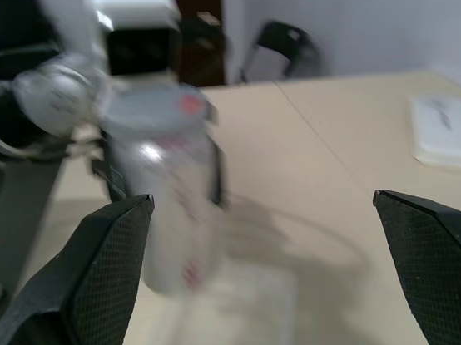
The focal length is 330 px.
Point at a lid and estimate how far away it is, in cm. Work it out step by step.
Location: (156, 110)
Endpoints: (102, 116), (208, 104)
Size in pixels = √((208 − 102)² + (116 − 104)²) = 107 px
Actual size ≈ 4.9 cm
Distance = focal length × actual size ÷ size in pixels = 330 × 4.9 ÷ 107 = 15.1 cm
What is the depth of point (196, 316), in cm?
29.5
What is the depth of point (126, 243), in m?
0.080
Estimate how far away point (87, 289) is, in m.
0.060
